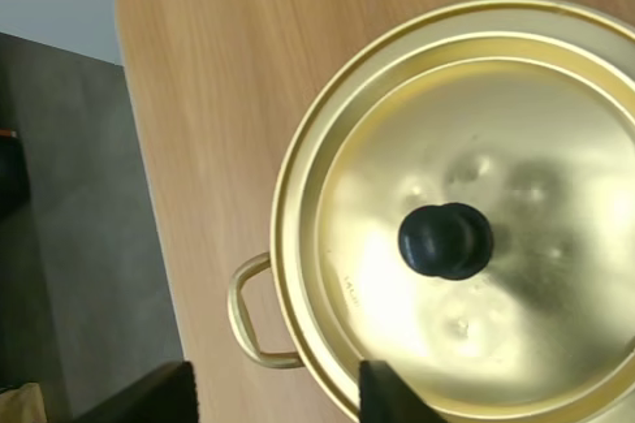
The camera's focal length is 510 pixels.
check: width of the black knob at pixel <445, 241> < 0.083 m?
Yes.
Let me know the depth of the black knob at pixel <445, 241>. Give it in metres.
0.161 m.
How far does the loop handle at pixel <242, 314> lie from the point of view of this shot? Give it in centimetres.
22.8 cm.
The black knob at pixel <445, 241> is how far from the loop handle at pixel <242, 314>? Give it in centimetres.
10.6 cm.
